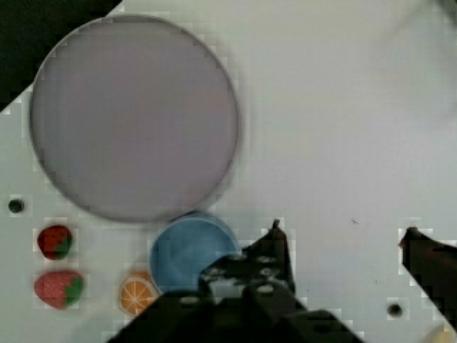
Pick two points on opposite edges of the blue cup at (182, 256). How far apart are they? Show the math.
Actual size ≈ 10.2 cm
Edge pixels: (155, 281), (222, 223)
Size in pixels = √((222 − 155)² + (281 − 223)²) = 89 px
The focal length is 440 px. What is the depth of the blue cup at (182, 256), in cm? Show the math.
Distance = focal length × actual size / size in pixels = 440 × 10.2 / 89 = 50.4 cm
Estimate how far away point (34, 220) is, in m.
0.543
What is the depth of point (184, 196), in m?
0.539
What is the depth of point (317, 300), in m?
0.538
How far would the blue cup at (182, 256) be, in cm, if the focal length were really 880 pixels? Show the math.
Distance = focal length × actual size / size in pixels = 880 × 10.2 / 89 = 100.9 cm
